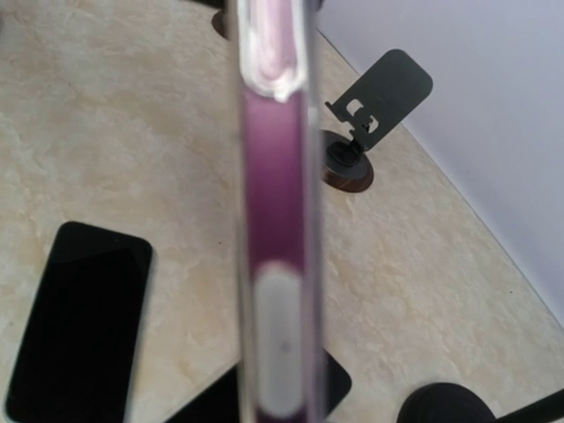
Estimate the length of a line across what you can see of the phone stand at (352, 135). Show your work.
Real size ≈ 15.7 cm
Opposite edges: (324, 180), (406, 53)
Apparent size = √((406 - 324)² + (180 - 53)²) = 151 px
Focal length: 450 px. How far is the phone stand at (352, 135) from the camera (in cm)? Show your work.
Depth = focal length · real size / apparent size = 450 · 15.7 / 151 = 46.8 cm
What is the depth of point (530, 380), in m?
0.422
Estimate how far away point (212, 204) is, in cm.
39.0
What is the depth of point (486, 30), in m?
0.553
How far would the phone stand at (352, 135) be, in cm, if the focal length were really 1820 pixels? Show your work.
Depth = focal length · real size / apparent size = 1820 · 15.7 / 151 = 189.2 cm
